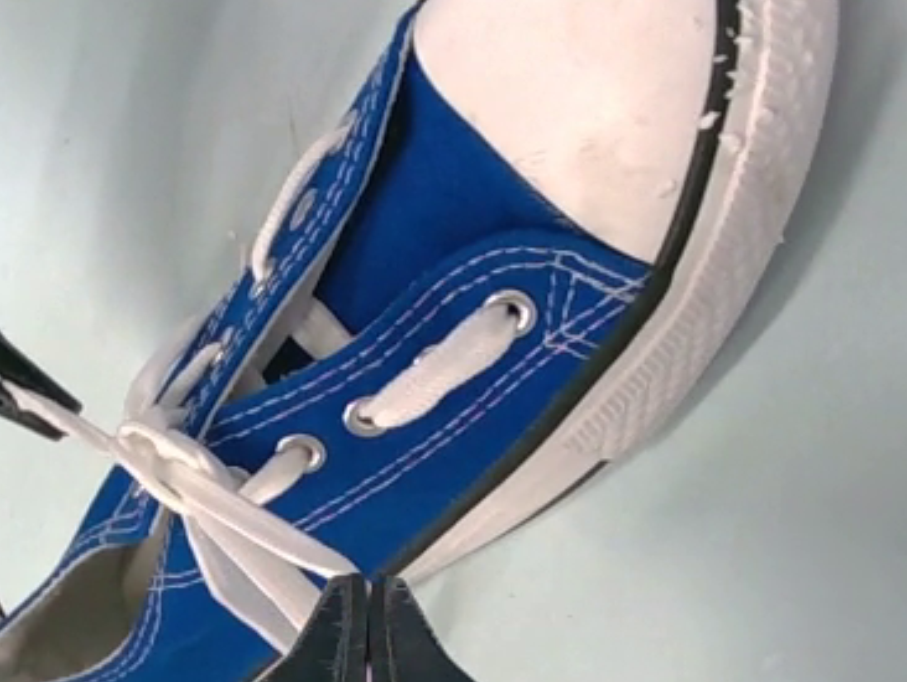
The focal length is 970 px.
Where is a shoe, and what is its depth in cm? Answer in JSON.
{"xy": [501, 269], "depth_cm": 16.9}
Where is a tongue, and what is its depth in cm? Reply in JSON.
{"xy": [442, 192], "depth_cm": 17.3}
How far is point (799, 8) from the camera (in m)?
0.143
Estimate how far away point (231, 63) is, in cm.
27.2
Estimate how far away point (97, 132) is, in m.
0.321
